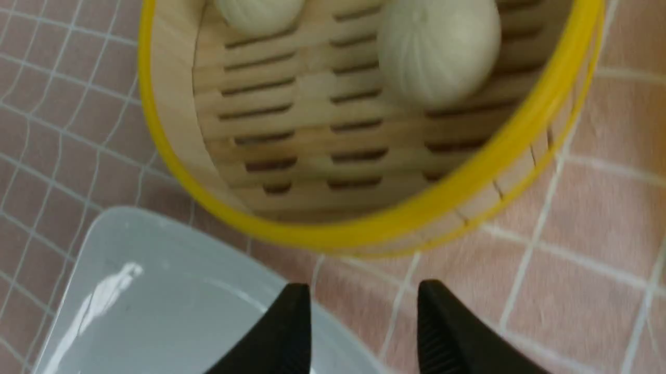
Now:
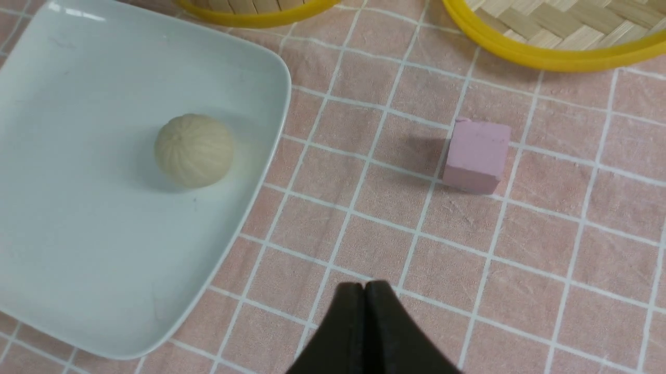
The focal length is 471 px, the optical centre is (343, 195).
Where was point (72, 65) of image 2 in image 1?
[135, 298]
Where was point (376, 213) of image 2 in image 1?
out of view
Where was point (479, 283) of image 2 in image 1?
out of view
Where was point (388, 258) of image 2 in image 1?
out of view
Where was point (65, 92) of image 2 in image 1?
[129, 336]
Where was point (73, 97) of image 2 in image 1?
[137, 346]
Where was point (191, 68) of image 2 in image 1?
hidden
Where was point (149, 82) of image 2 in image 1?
[220, 341]
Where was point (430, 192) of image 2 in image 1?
out of view
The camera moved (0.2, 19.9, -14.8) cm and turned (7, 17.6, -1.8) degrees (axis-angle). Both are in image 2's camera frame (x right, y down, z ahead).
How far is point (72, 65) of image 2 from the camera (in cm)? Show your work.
Same point in image 1: (135, 298)
Lens distortion: small
Corrected for the turn = (135, 298) rotated by (-7, -17.6, 1.8) degrees = (-92, 381)
Shift in y = 381 - 65 = 316 px
Pixels from centre = 381 - 195 = 186 px
Depth = (focal length * move down - pixels from centre * move ahead) / shift = (471 * 19.9 - 186 * (-14.8)) / 316 = (9372.9 - (-2752.8)) / 316 = 12125.7 / 316 = 38.4 cm
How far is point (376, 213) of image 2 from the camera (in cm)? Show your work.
Same point in image 1: out of view, so can't triangulate
Depth: about 32.2 cm
